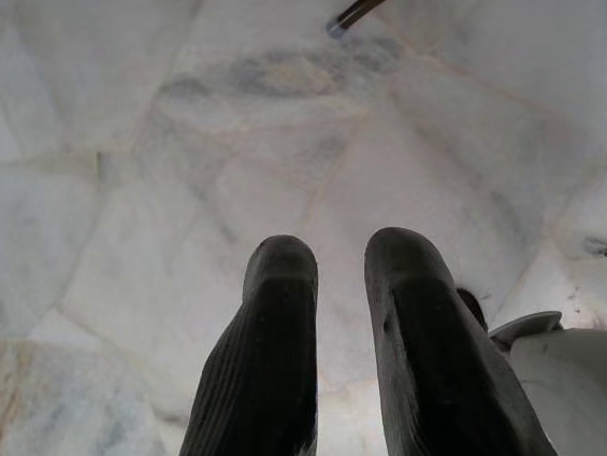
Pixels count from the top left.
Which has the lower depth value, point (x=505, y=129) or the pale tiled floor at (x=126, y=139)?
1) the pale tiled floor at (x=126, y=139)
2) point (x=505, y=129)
2) point (x=505, y=129)
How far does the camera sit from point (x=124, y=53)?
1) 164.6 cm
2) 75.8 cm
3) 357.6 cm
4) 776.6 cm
2) 75.8 cm
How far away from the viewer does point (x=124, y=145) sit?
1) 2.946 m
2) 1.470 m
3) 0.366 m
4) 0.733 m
4) 0.733 m
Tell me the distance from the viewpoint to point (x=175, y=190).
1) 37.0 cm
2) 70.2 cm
2) 70.2 cm
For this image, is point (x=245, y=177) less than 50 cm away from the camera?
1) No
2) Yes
1) No
